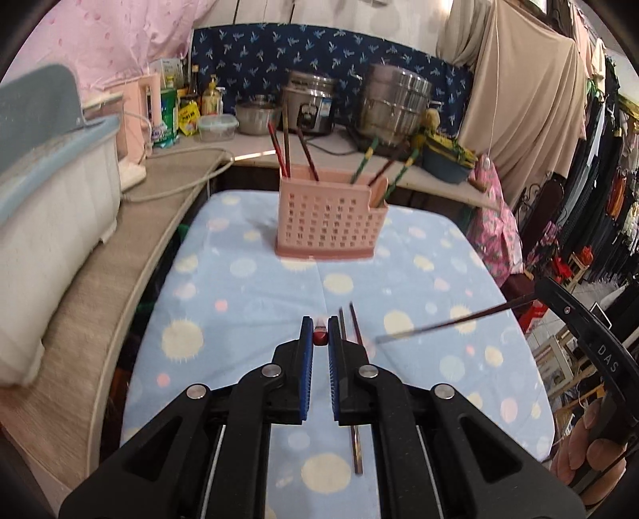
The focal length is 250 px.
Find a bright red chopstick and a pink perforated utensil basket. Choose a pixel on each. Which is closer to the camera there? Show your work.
Bright red chopstick: at (271, 130), depth ≈ 34.1 cm
Pink perforated utensil basket: at (327, 218), depth ≈ 38.6 cm
Depths: 34.1 < 38.6
Closer: bright red chopstick
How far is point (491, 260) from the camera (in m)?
0.98
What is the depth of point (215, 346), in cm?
28.4
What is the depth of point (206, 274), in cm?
36.7
